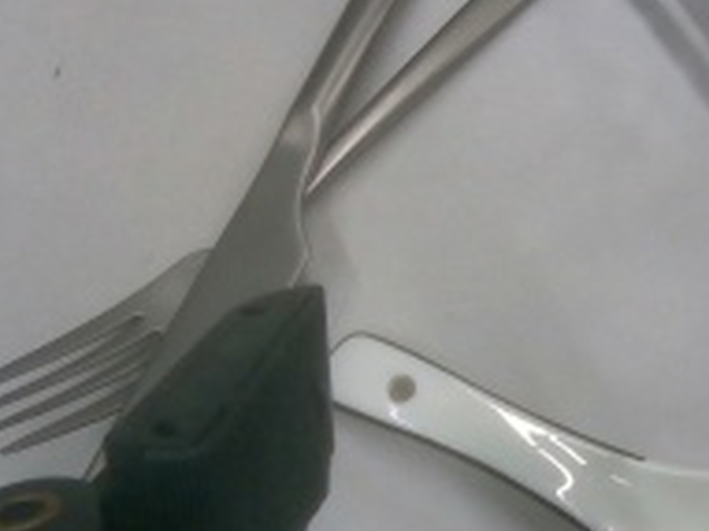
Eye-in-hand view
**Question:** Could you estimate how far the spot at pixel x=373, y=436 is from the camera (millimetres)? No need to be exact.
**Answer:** 172

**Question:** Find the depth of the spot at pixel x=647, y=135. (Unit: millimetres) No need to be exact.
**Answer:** 194

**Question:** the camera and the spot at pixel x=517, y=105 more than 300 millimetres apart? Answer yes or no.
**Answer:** No.

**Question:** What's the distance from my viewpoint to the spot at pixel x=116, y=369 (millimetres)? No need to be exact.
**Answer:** 182

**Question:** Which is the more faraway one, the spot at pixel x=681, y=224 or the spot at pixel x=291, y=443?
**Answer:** spot at pixel x=681, y=224

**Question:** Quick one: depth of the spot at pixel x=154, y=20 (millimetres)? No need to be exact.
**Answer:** 227

